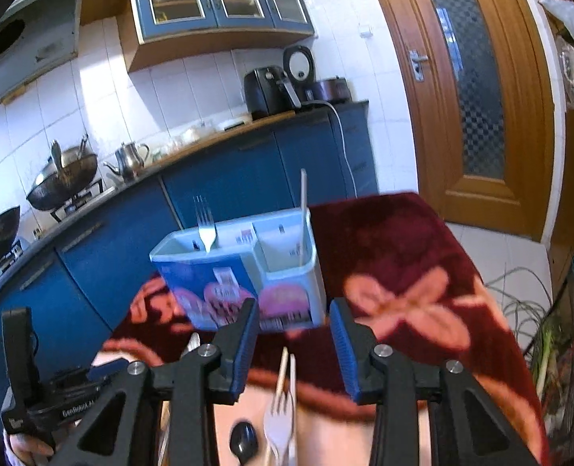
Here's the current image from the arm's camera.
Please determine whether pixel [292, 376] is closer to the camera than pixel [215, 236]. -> Yes
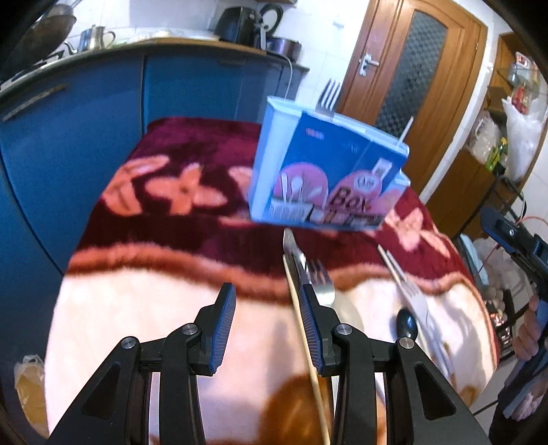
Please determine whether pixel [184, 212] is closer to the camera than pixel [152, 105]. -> Yes
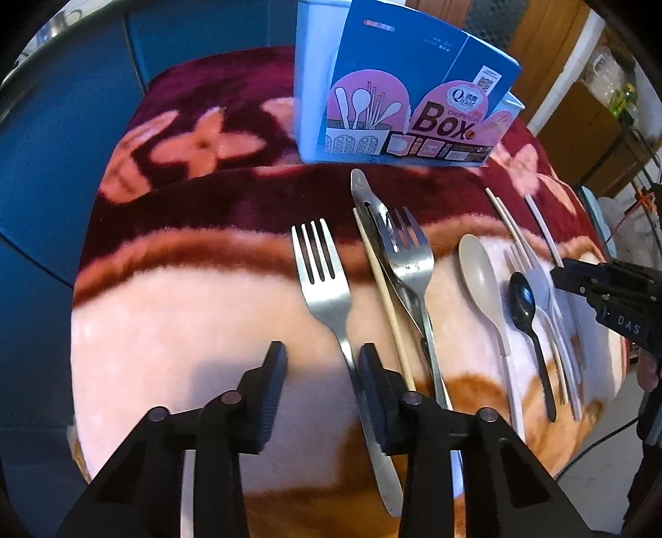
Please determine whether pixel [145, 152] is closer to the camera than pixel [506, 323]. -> No
